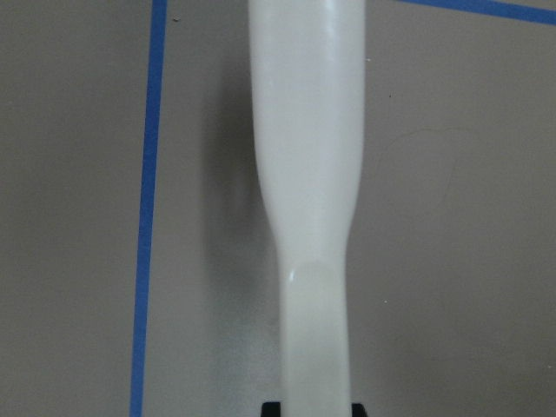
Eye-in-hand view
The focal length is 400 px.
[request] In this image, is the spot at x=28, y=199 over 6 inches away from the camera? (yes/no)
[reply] yes
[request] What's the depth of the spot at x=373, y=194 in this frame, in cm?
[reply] ~31.6 centimetres
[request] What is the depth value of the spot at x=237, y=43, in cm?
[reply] ~28.5 centimetres
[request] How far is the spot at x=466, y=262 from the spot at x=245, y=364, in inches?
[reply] ~8.0 inches
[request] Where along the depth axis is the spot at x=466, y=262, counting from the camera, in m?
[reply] ~0.335 metres
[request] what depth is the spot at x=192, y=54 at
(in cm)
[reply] ~28.4 centimetres
